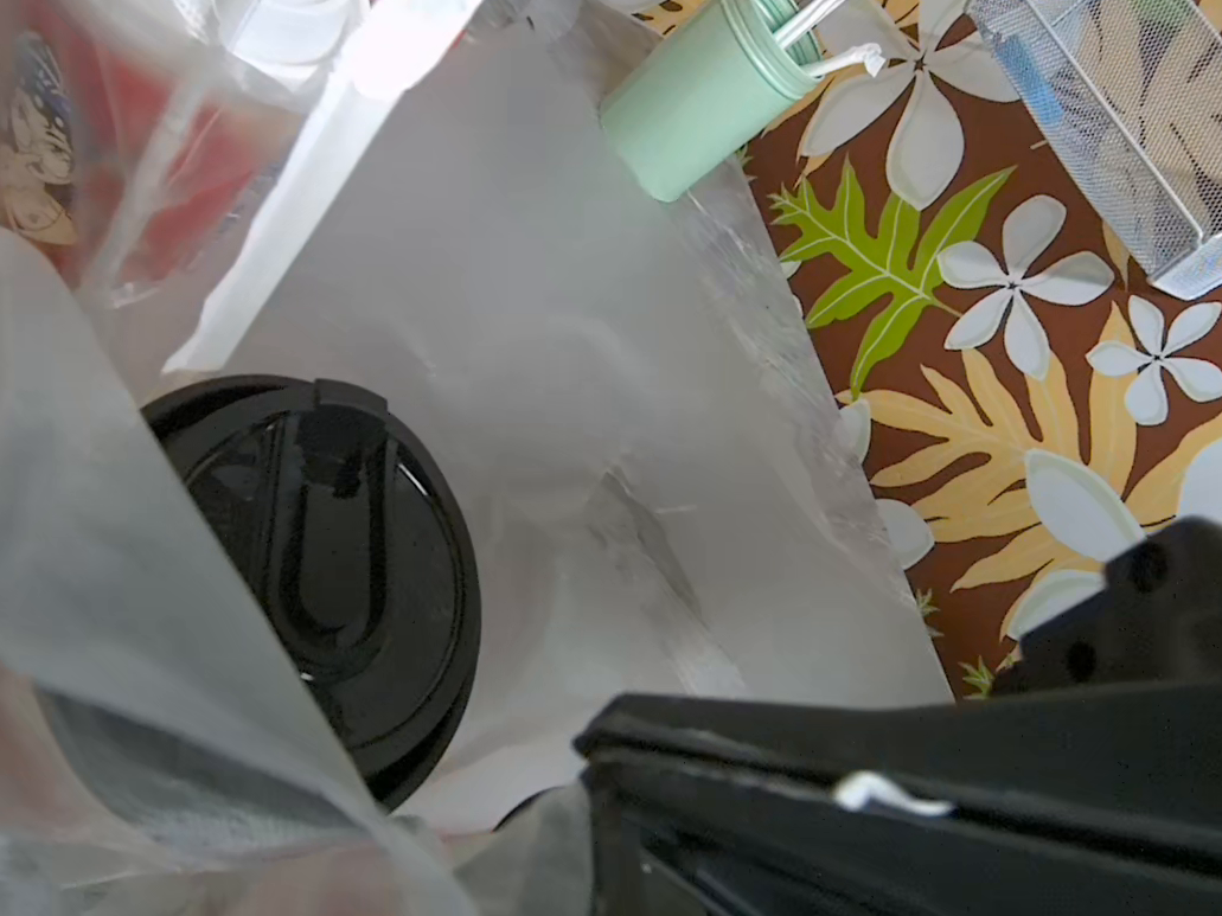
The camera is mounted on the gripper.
To place the green cup at the black lid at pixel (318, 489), the robot would have to move it horizontally to the left in the image.
The way the black lid must go, vertically in the frame, to land at the green cup is up.
versus the green cup, the black lid in camera depth: closer
